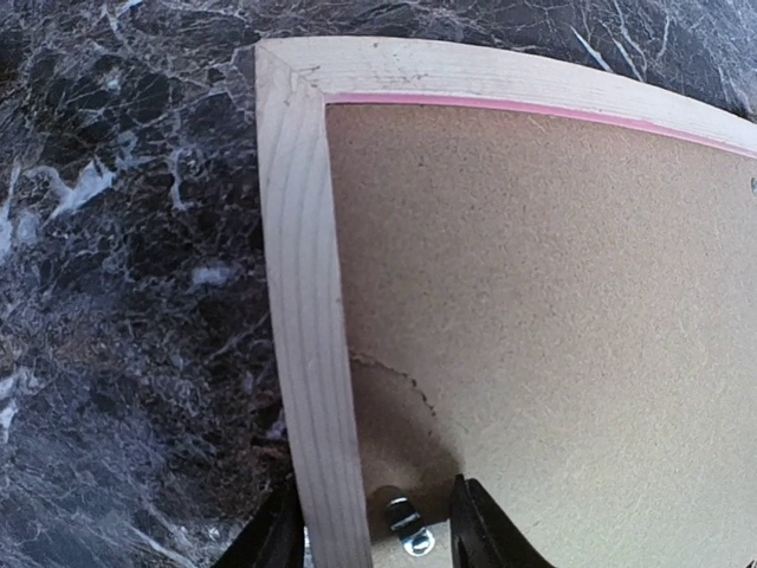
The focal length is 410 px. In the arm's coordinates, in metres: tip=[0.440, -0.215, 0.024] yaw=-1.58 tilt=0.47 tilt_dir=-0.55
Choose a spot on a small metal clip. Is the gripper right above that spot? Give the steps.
Small metal clip: pixel (408, 523)
Where the gripper would land: (377, 500)
Offset right in the picture ~ 0.007 m
Offset up in the picture ~ -0.008 m
Picture right, in the arm's axes = (cos(yaw), sin(yaw)) = (cos(-1.58), sin(-1.58)) = (-0.009, -1.000)
Picture up, in the arm's axes = (-sin(yaw), cos(yaw)) = (1.000, -0.009)
Move = offset right * picture right + offset up * picture up = 0.007 * (-0.009, -1.000) + (-0.008) * (1.000, -0.009) = (-0.008, -0.007) m
New position = tip + move = (0.440, -0.215) + (-0.008, -0.007) = (0.432, -0.222) m
Length of the move = sqrt((-0.008)**2 + (-0.007)**2) = 0.011 m
Lined up (within 0.02 m)? 0.011 < 0.02, so yes
